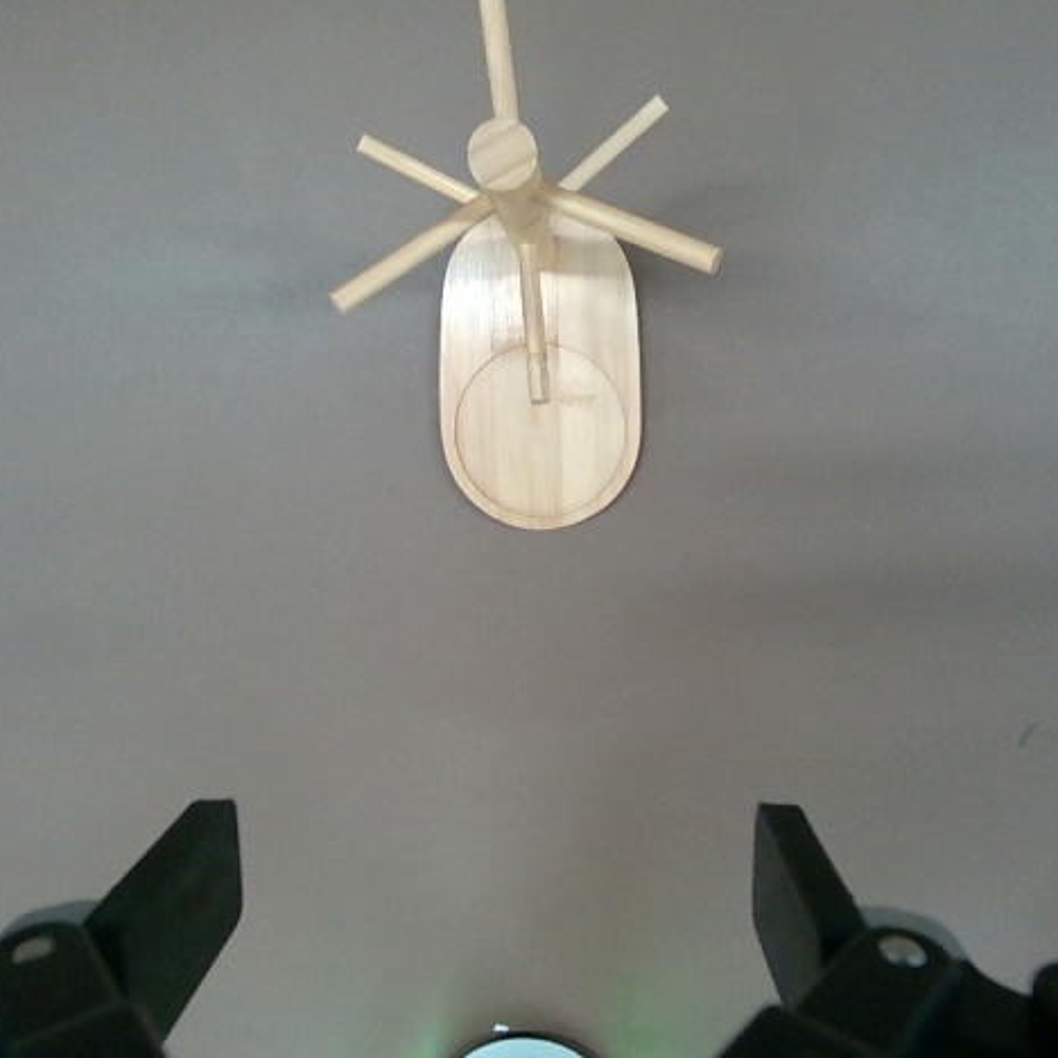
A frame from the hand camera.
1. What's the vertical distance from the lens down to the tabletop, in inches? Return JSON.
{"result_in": 24.1}
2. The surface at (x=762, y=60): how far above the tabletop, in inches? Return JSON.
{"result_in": 0.0}
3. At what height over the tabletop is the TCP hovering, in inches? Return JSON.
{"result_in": 18.2}
